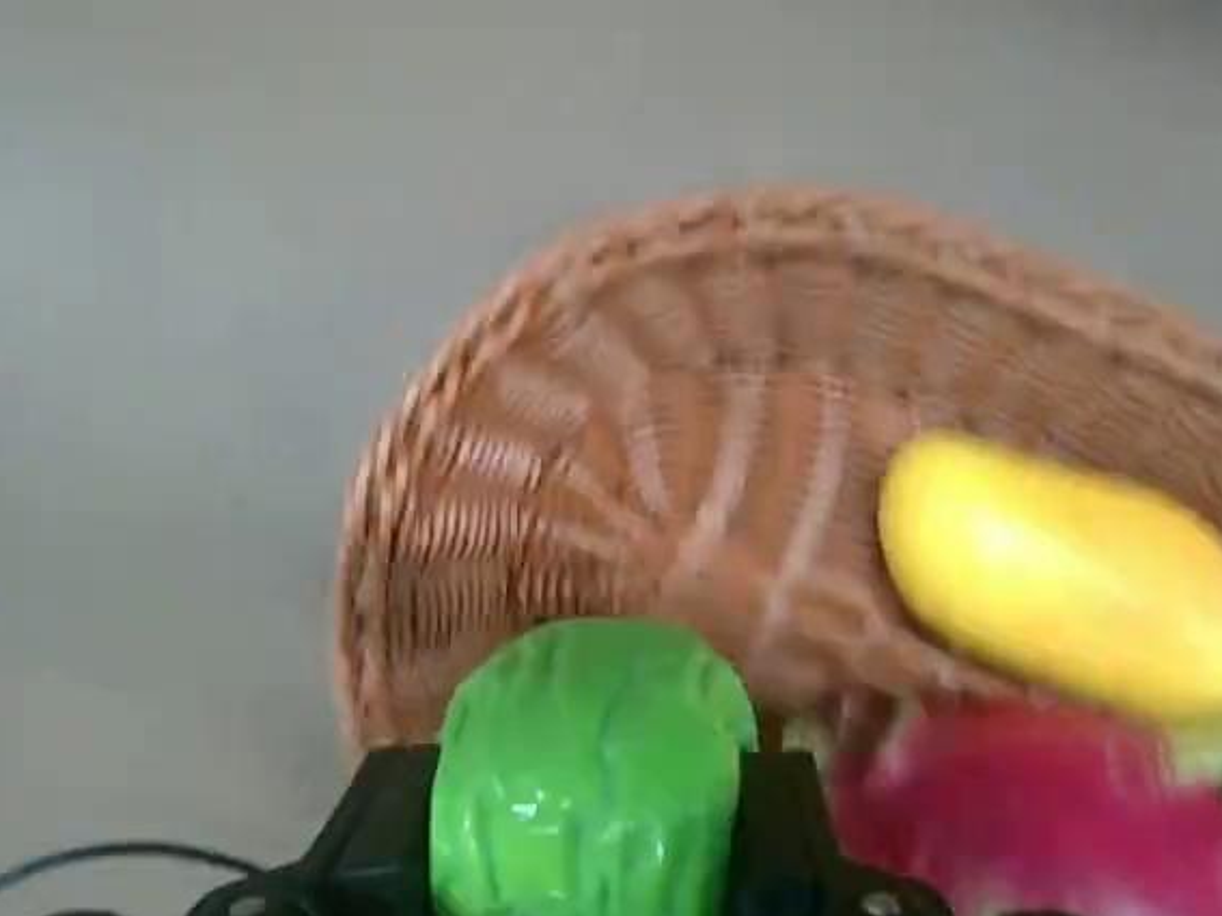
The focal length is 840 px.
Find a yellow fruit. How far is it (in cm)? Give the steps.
Position in the image: (1082, 585)
Edges: (1042, 683), (1108, 478)
Size in the image = sqrt((1108 - 1042)**2 + (683 - 478)**2) = 215 px
Actual size ~ 6.2 cm
Depth = focal length * actual size / size in the image = 840 * 6.2 / 215 = 24.2 cm
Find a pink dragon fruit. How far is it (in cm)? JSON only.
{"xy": [1020, 807], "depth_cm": 19.2}
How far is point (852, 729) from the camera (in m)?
0.241
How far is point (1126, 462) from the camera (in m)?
0.260
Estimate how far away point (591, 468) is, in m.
0.284
